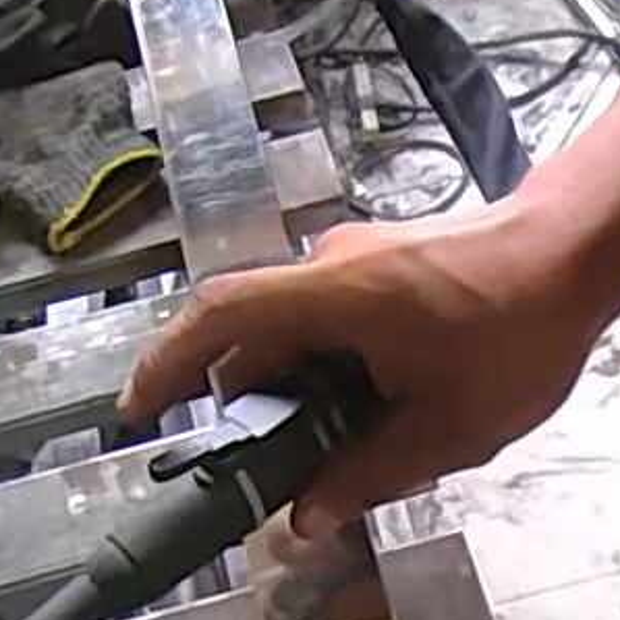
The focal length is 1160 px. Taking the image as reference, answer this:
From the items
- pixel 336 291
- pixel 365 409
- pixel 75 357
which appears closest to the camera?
pixel 336 291

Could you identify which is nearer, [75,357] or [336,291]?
[336,291]

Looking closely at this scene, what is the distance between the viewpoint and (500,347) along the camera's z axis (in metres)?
0.377

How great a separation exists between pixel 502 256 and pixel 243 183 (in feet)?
0.666

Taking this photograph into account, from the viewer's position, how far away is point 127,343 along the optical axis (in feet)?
1.794

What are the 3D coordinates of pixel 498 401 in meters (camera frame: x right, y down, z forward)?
(0.063, 0.030, 0.389)

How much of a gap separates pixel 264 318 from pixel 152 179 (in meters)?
0.249

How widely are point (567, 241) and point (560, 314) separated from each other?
2.4 centimetres

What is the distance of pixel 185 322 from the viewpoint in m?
0.363

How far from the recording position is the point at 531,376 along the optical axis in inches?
15.22

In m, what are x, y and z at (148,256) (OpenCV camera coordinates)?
(-0.082, -0.027, 0.582)

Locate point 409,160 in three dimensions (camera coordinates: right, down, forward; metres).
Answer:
(0.145, -0.220, 1.702)

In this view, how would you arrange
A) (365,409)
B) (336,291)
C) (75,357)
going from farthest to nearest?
(75,357) → (365,409) → (336,291)

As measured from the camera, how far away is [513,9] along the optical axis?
71.82 inches

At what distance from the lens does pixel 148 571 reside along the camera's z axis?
1.224 ft

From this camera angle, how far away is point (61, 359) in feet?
1.791

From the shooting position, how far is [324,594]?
1.674 feet

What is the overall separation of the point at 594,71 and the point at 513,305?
4.830ft

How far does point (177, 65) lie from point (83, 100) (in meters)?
0.054

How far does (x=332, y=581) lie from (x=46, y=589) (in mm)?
123

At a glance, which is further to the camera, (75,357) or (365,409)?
(75,357)

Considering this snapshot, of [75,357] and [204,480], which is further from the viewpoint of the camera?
[75,357]

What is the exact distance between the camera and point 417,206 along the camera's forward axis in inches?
65.32
